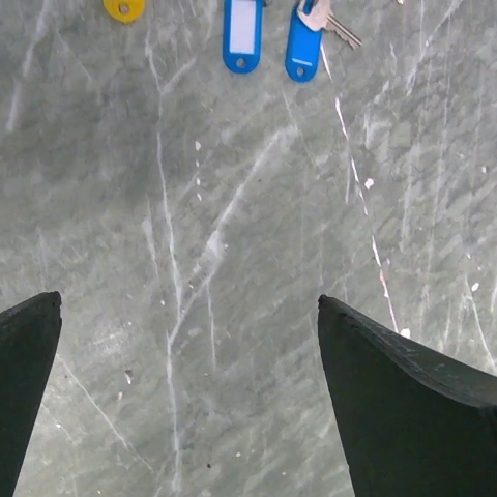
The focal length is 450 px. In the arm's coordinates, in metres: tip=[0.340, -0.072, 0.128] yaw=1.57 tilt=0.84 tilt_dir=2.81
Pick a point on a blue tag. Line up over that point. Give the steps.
Blue tag: pixel (240, 49)
Going straight down, the gripper lands at: (124, 259)
Error right in the image ≈ 0.066 m
Error up in the image ≈ 0.122 m
Image right, in the arm's axes = (cos(yaw), sin(yaw)) = (cos(1.57), sin(1.57)) = (0.001, 1.000)
Image up, in the arm's axes = (-sin(yaw), cos(yaw)) = (-1.000, 0.001)
Move = error right × image right + error up × image up = 0.066 × (0.001, 1.000) + 0.122 × (-1.000, 0.001) = (-0.122, 0.066) m
Target = tip + move = (0.340, -0.072) + (-0.122, 0.066) = (0.218, -0.006) m
Distance to move = √((-0.122)² + 0.066²) = 0.139 m
Lined up to begin with (within 0.02 m)? 0.139 ≥ 0.02, so no
